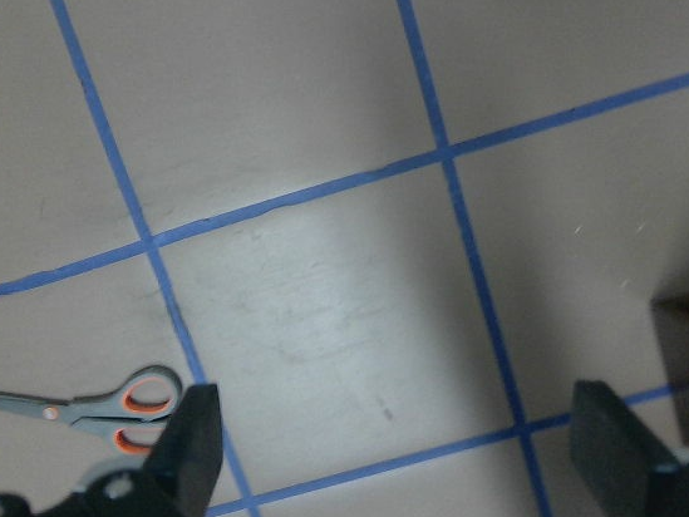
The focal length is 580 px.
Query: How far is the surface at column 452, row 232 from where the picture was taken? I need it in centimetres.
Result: Estimated at 44.3 cm.
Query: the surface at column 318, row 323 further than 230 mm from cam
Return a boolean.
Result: true
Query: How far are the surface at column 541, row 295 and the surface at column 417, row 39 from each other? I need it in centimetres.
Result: roughly 21.5 cm
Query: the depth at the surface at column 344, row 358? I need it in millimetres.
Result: Roughly 461 mm.
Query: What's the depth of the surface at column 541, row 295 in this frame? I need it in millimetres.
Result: Approximately 448 mm.
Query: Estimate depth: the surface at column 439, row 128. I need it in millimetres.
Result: It's 431 mm away.
